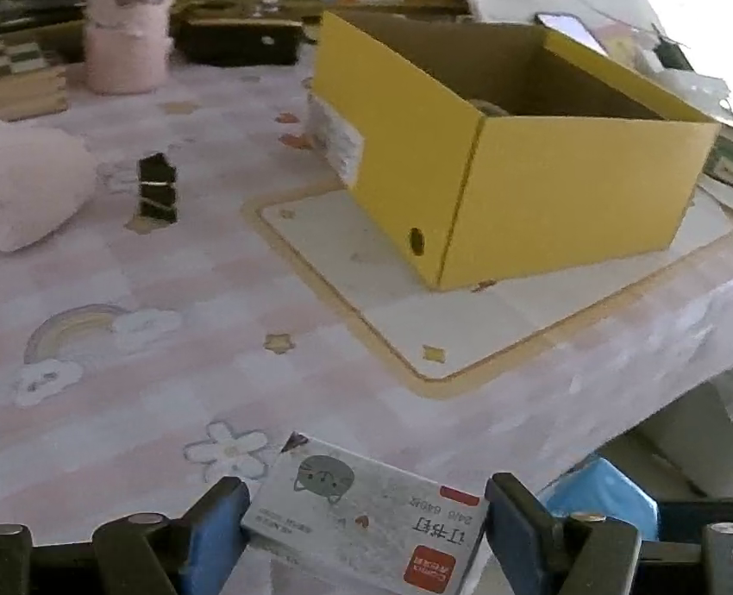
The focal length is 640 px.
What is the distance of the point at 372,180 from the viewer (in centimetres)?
43.8

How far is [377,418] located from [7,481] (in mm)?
176

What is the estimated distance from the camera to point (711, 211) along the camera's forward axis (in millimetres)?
577

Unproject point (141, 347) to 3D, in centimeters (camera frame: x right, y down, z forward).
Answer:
(-11.6, 2.5, 31.8)

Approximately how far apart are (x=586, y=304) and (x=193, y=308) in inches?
9.78

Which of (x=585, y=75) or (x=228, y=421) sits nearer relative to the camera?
(x=228, y=421)

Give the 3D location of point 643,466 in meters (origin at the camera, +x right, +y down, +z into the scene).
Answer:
(0.596, 0.357, 1.262)

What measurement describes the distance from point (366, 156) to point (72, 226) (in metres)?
0.204

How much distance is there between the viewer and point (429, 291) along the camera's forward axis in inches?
15.50

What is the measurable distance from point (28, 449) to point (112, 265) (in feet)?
0.465

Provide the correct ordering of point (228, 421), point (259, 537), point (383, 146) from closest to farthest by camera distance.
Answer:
1. point (259, 537)
2. point (228, 421)
3. point (383, 146)

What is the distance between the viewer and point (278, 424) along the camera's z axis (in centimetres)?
29.4

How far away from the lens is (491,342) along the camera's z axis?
0.365 m

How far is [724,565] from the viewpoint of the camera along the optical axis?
0.077m

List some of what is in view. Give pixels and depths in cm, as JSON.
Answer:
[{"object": "black binder clip", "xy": [159, 187], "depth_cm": 39.6}, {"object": "white staple box", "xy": [370, 528], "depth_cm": 13.6}, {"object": "pink pouch", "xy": [25, 191], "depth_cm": 33.8}, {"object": "pink cylinder", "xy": [128, 6], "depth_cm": 52.1}, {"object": "open yellow cardboard box", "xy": [508, 144], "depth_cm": 33.9}]

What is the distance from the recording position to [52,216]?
0.365 metres

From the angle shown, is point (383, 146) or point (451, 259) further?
point (383, 146)

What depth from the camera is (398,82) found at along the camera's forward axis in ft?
1.272
